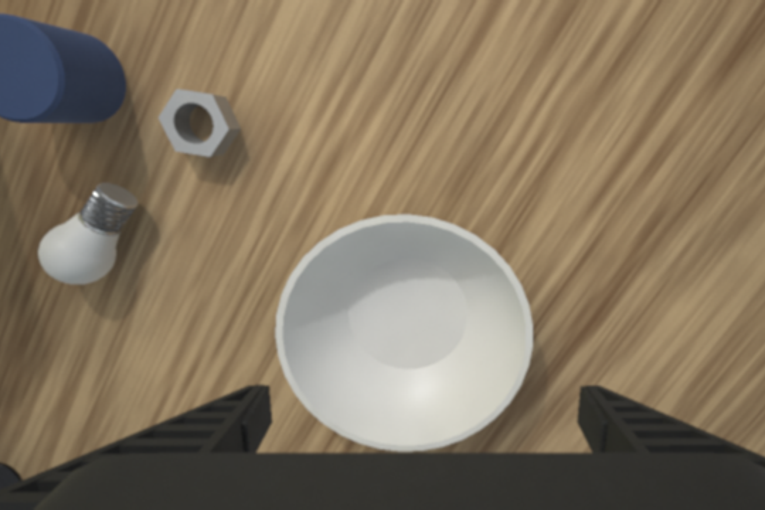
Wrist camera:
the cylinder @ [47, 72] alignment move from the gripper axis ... left 14 centimeters, then up 9 centimeters
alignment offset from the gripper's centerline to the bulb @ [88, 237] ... left 15 centimeters, then up 3 centimeters
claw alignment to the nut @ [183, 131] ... left 11 centimeters, then up 7 centimeters
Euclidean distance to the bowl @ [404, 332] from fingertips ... 11 centimeters
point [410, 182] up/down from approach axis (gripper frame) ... up 5 centimeters
